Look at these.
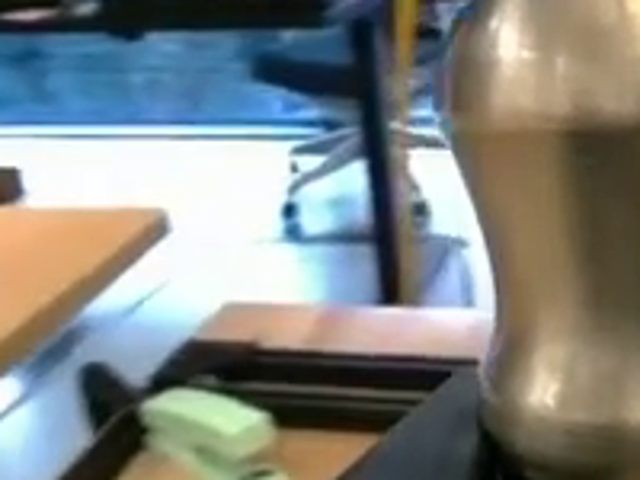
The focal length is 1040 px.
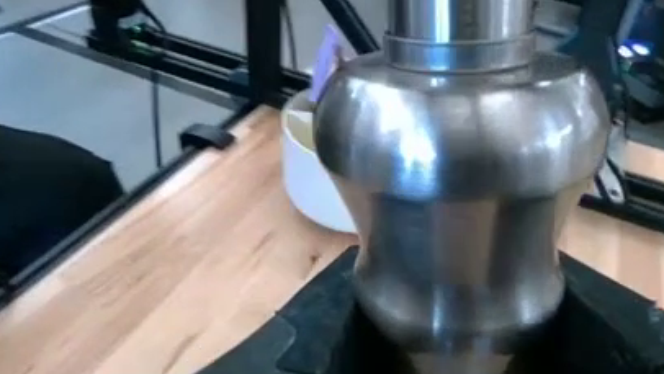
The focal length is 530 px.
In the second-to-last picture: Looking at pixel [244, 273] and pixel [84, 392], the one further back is pixel [244, 273].
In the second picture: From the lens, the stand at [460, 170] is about six centimetres away.
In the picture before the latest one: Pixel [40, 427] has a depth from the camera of eighty-two centimetres.
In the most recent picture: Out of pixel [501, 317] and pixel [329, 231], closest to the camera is pixel [501, 317].
